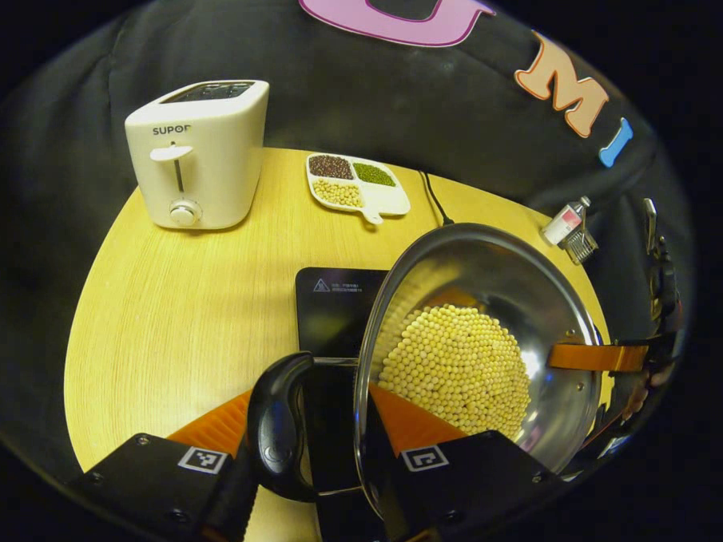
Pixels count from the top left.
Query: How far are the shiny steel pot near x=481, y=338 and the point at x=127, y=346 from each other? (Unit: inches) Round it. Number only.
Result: 13
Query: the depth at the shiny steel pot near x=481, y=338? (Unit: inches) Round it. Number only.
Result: 8
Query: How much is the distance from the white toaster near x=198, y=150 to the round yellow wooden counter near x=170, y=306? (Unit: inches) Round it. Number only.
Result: 7
